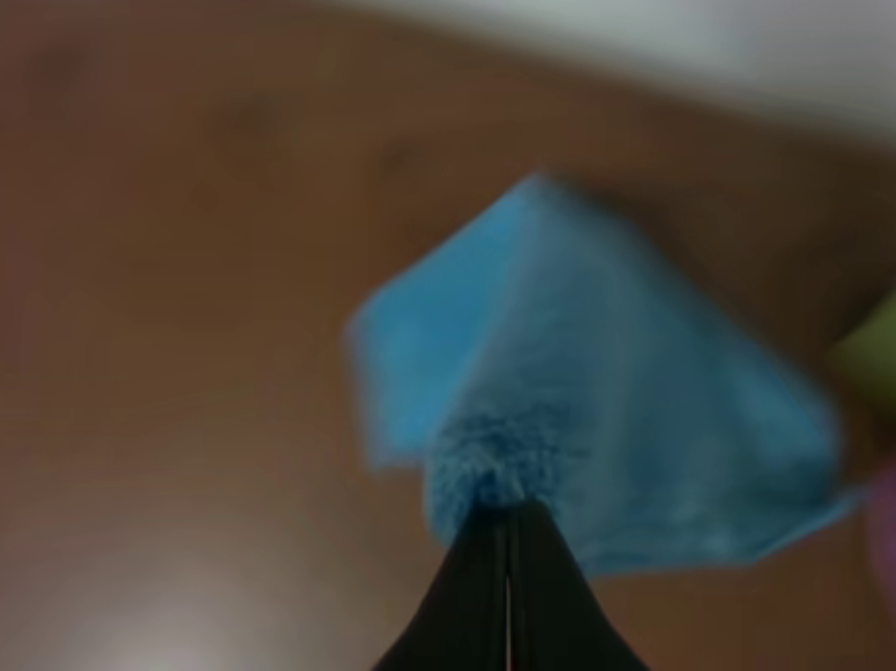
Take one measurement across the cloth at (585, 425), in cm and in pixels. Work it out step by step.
Physical size: about 22.1 cm
Endpoints: (409, 273), (743, 562)
Apparent size = sqrt((743 - 409)^2 + (562 - 273)^2) = 442 px
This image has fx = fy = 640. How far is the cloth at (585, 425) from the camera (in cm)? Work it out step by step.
Depth = focal length * physical size / apparent size = 640 * 22.1 / 442 = 32.0 cm
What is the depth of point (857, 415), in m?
0.326
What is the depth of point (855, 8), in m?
0.323
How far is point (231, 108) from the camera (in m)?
0.352
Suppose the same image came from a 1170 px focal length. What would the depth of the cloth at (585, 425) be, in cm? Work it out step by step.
Depth = focal length * physical size / apparent size = 1170 * 22.1 / 442 = 58.5 cm
